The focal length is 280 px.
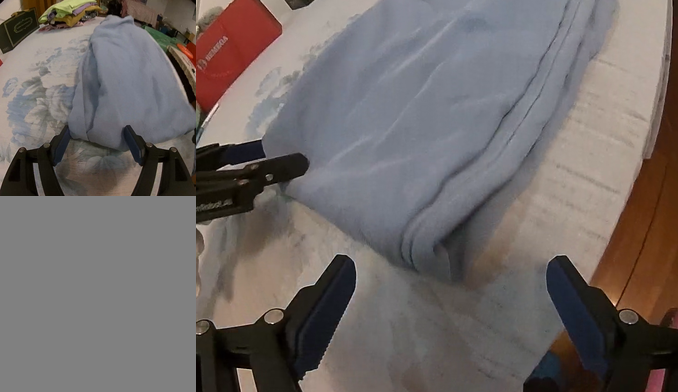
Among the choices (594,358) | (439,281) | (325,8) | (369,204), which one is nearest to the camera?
(594,358)

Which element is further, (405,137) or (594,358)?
(405,137)

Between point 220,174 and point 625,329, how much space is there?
9.04 inches

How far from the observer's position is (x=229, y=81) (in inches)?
19.09

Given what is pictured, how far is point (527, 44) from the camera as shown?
6.54 inches

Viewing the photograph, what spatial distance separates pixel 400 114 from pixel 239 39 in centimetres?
55.2

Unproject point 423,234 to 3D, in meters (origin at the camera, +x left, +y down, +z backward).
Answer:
(0.007, 0.019, -0.142)

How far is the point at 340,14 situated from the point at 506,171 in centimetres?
41.3

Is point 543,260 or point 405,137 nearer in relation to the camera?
point 543,260

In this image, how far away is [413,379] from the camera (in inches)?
4.98

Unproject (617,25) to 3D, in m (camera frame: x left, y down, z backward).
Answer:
(-0.146, -0.138, -0.165)

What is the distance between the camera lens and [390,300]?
14.7cm

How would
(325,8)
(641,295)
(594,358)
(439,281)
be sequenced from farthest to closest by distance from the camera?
(641,295) → (325,8) → (439,281) → (594,358)

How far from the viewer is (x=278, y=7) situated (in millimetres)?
694

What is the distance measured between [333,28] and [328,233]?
0.334 meters

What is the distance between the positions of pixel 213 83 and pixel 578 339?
2.449 feet

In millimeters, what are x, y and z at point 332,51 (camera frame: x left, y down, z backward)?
(97, -130, -221)

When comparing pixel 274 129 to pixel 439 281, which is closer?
pixel 439 281

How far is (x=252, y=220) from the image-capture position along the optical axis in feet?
0.770

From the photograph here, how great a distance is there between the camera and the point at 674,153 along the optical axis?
708mm

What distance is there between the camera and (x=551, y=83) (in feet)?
0.498

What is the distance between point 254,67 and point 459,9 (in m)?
0.490

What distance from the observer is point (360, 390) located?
0.129 meters
